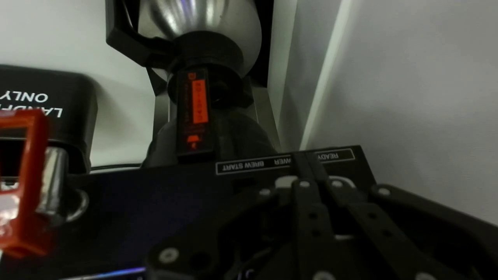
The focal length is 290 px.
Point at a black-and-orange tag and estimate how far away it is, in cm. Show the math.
Pixel: (196, 112)
Edges: (178, 117), (209, 114)
Size in pixels = sqrt((209 - 178)^2 + (117 - 114)^2) = 31 px
Physical size ≈ 2.2 cm
Distance from the camera = focal length * physical size / size in pixels = 290 * 2.2 / 31 = 20.6 cm
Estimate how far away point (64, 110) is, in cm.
45.8
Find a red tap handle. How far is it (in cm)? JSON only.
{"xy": [27, 187], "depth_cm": 12.1}
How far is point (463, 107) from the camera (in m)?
0.19
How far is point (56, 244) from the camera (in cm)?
15.2
